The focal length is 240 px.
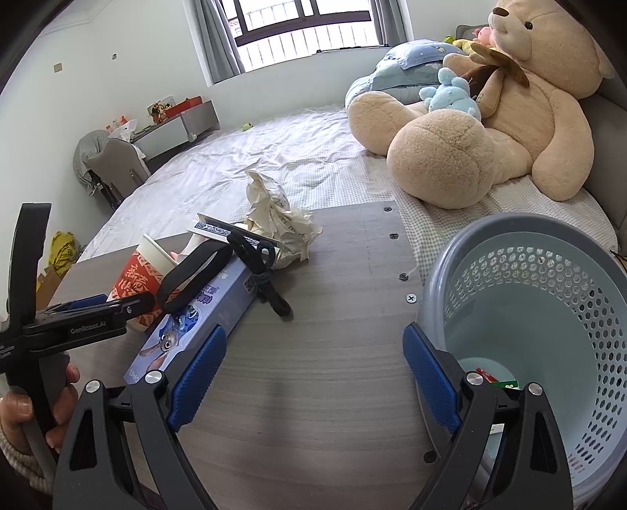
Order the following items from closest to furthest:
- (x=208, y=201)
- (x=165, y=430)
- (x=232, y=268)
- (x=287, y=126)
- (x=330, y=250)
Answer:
(x=165, y=430)
(x=232, y=268)
(x=330, y=250)
(x=208, y=201)
(x=287, y=126)

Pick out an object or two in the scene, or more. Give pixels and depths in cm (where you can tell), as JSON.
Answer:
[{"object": "big teddy bear", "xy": [510, 118]}, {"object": "long blue carton", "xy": [196, 314], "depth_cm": 16.3}, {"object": "thin printed card", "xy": [212, 227], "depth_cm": 19.5}, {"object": "crumpled paper wad", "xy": [278, 216], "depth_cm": 19.1}, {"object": "grey-blue perforated wastebasket", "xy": [549, 298]}]

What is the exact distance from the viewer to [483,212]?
382 mm

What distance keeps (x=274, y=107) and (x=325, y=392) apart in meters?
1.776

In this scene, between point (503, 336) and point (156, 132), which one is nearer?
point (503, 336)

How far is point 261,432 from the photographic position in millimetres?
126

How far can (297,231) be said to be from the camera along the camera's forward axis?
0.194 m

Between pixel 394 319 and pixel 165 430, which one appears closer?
pixel 165 430

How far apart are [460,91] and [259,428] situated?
784 millimetres

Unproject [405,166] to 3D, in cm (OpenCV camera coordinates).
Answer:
(14.7, -16.6, 34.9)

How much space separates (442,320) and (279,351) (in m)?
0.113

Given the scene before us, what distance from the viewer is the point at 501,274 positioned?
0.214 m

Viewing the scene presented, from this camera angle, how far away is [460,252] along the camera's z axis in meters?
0.164

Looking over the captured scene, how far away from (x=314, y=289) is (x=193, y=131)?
5.127ft

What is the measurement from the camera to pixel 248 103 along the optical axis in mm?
1388

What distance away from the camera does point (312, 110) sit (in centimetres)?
127.6

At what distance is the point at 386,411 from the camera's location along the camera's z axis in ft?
0.401

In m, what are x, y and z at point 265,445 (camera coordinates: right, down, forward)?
(-0.031, 0.111, 0.120)
